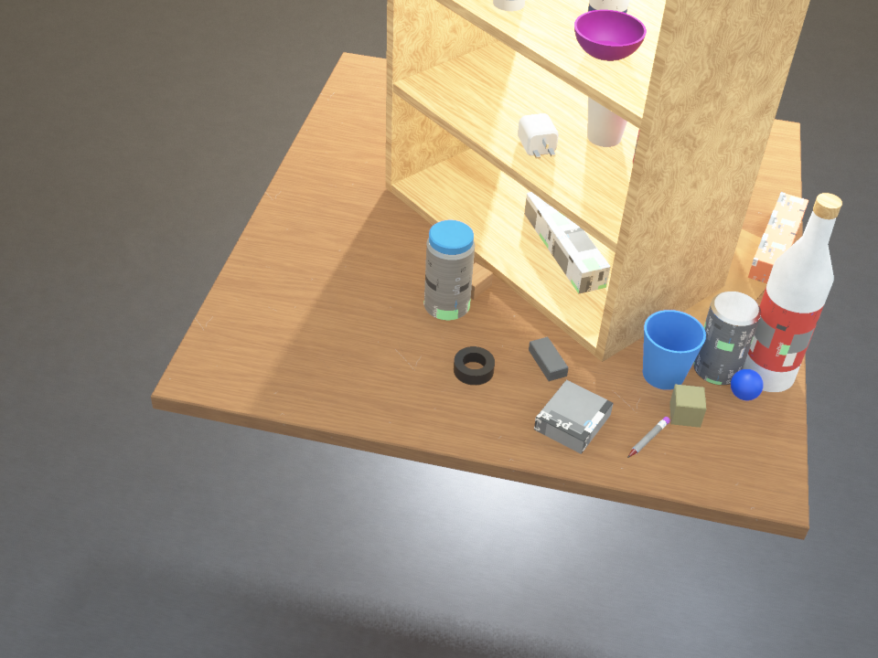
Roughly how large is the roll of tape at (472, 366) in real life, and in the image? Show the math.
Actual size ≈ 5.5 cm
Edge pixels: (454, 366), (494, 366)
Apparent size = 494 - 454 = 40 px
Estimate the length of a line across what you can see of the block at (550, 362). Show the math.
Actual size ≈ 6.7 cm
Edge pixels: (535, 340), (561, 378)
Apparent size = √((561 - 535)² + (378 - 340)²) = 46 px
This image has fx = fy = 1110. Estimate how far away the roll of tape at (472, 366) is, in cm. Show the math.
Distance = focal length × actual size / apparent size = 1110 × 5.5 / 40 = 152.6 cm
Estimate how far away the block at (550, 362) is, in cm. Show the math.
Distance = focal length × actual size / apparent size = 1110 × 6.7 / 46 = 161.7 cm
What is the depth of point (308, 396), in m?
1.48
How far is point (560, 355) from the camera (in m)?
1.52
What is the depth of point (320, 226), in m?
1.73
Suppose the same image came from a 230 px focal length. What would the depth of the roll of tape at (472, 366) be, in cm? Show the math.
Distance = focal length × actual size / apparent size = 230 × 5.5 / 40 = 31.6 cm
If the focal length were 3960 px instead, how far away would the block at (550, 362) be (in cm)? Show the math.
Distance = focal length × actual size / apparent size = 3960 × 6.7 / 46 = 576.8 cm
